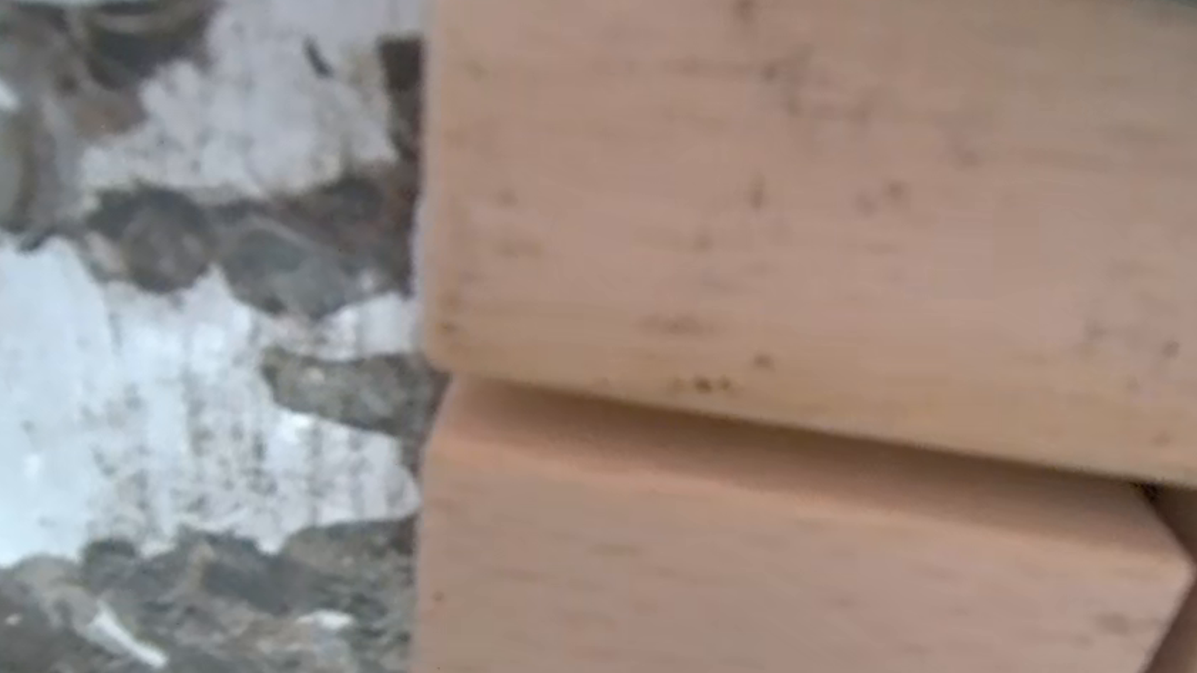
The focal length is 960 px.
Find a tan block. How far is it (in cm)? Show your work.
Position in the image: (706, 603)
Edges: (419, 558), (1139, 672)
Apparent size = sqrt((1139 - 419)^2 + (672 - 558)^2) = 729 px
Real size ≈ 5.9 cm
Distance from the camera = focal length * real size / apparent size = 960 * 5.9 / 729 = 7.8 cm
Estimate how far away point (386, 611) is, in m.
0.094
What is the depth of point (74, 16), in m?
0.067
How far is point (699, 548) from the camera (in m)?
0.073
